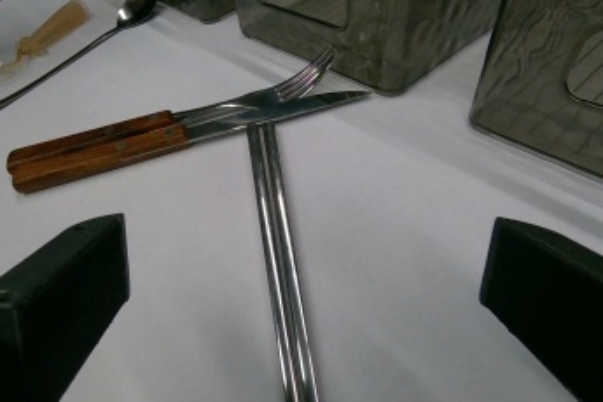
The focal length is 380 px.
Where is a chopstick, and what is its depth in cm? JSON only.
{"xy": [292, 338], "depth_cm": 13.3}
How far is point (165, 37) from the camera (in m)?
0.320
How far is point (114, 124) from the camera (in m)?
0.223
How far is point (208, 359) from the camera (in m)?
0.133
